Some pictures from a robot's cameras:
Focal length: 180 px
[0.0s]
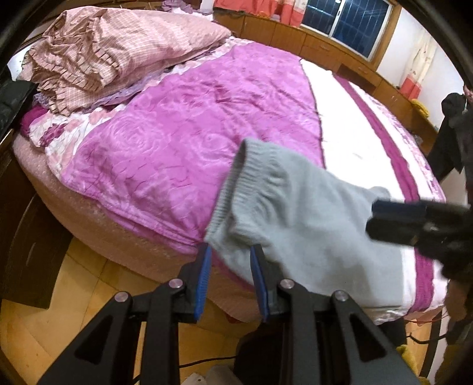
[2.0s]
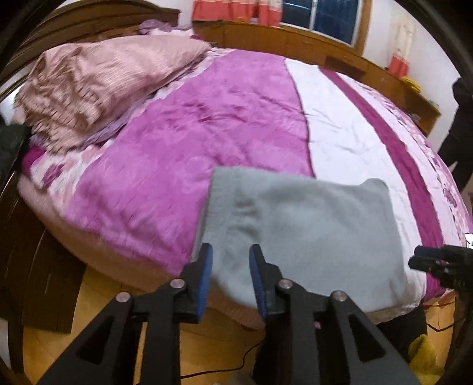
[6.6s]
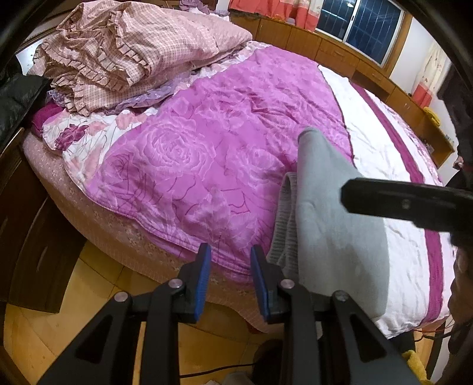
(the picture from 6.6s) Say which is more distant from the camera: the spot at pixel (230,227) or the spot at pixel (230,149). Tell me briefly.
That's the spot at pixel (230,149).
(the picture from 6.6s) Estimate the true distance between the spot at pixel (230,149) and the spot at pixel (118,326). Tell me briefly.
They're about 9 inches apart.
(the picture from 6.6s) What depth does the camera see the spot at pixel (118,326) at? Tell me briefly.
2 inches from the camera.
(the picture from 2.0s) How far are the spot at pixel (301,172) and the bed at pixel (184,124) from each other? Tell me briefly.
approx 10 inches
